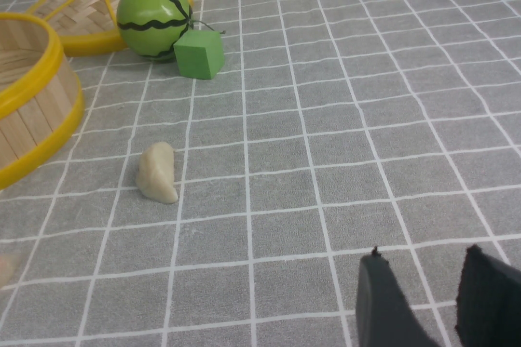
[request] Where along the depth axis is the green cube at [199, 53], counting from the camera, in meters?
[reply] 0.411
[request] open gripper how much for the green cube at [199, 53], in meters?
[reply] 0.048
